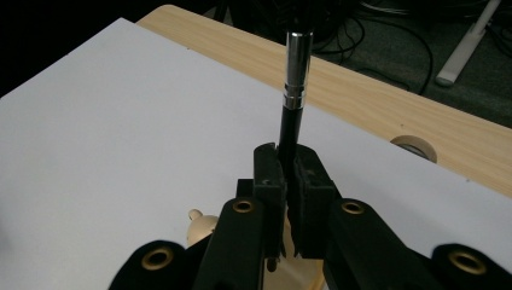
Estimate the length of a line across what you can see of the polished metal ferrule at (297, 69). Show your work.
Physical span ≈ 2.2 cm
Opposite edges: (296, 109), (299, 33)
Span in the image = √((299 − 296)² + (109 − 33)²) = 76 px
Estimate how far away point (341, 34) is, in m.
1.298
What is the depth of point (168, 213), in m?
0.273
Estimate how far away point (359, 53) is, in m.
1.211
